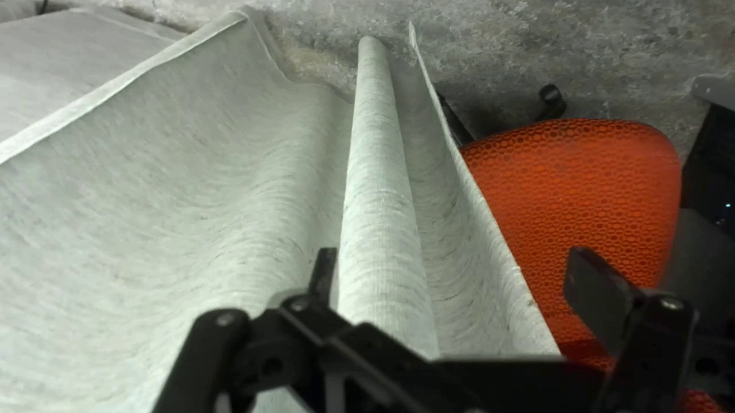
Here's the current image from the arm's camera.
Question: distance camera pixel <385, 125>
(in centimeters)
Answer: Looks like 45.7 cm.

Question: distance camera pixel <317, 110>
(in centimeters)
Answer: Looks like 85.5 cm.

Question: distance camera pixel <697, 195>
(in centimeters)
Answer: Looks like 121.2 cm.

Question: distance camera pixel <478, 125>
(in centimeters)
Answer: Looks like 128.0 cm.

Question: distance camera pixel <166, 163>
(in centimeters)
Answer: Looks like 52.2 cm.

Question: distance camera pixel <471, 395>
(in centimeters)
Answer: Looks like 7.4 cm.

